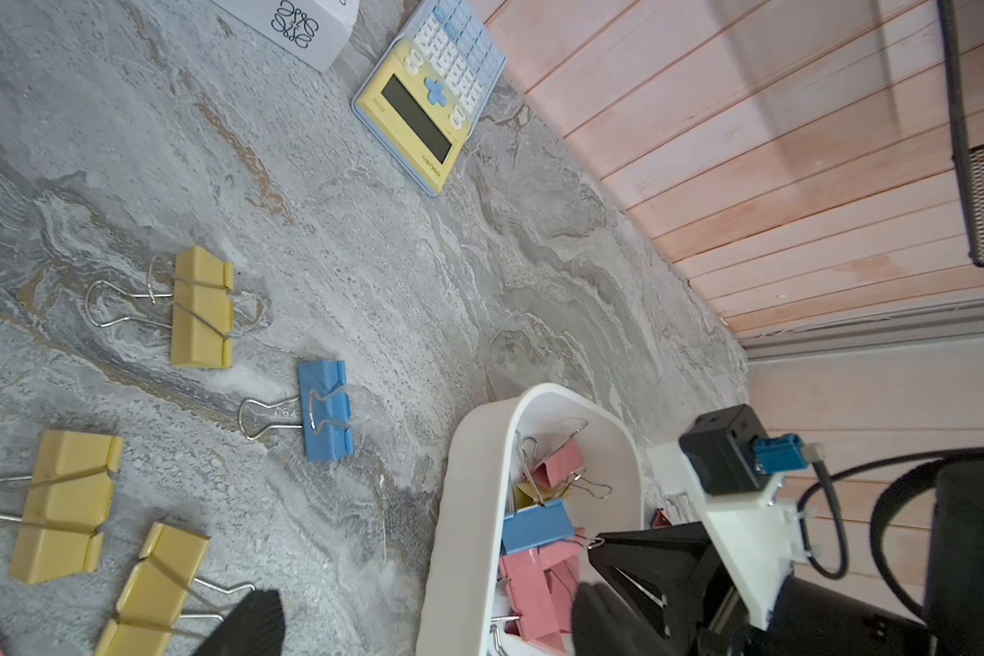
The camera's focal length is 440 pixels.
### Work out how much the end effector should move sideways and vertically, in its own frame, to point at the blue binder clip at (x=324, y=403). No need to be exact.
5 cm to the left and 4 cm down

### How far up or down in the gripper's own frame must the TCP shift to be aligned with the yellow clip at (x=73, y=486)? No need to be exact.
3 cm down

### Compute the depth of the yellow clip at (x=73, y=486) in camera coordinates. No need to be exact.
16 cm

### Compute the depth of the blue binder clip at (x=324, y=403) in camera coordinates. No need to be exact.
23 cm

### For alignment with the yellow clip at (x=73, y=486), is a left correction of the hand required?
yes

